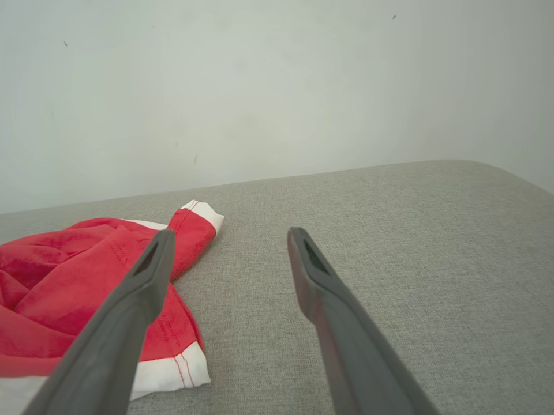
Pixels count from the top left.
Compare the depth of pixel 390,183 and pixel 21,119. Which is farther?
pixel 21,119
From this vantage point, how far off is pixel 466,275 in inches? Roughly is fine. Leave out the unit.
9
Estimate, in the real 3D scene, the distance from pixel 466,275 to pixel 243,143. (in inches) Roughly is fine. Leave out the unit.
17
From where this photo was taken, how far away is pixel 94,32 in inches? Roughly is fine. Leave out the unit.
19
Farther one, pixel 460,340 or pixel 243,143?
pixel 243,143
